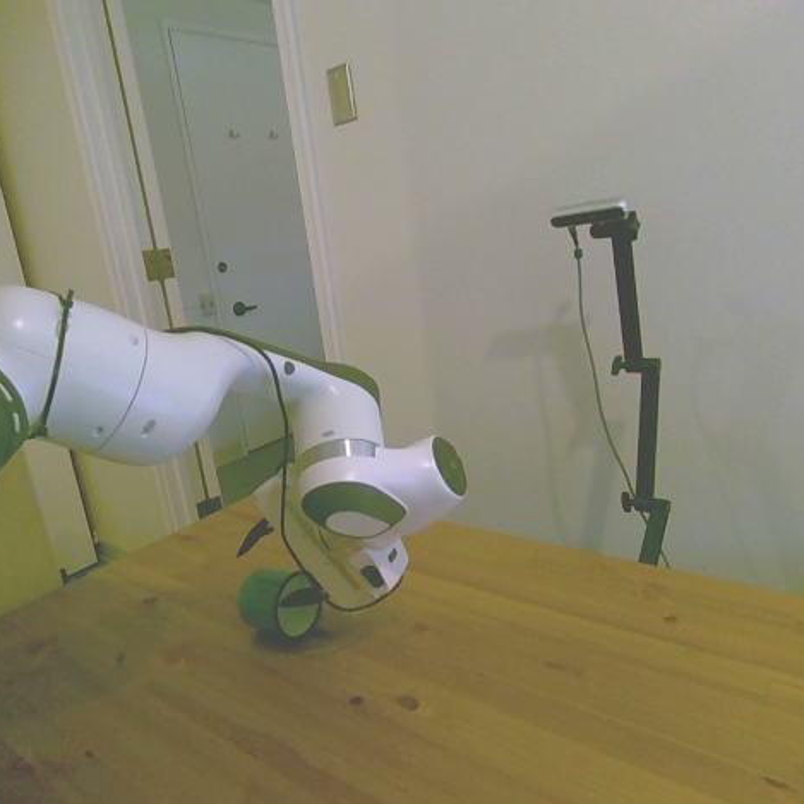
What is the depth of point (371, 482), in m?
0.66
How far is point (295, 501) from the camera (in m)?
0.81
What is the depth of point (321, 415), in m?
0.69
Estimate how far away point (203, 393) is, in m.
0.53
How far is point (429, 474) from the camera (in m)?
0.68
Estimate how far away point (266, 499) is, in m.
0.82
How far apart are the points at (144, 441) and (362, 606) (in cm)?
41.1
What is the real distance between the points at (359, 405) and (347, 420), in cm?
2.6
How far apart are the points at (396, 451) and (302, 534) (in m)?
0.20
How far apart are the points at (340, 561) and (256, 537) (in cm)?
12.3
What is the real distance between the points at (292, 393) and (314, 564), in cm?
24.7
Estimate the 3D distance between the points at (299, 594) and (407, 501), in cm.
27.1
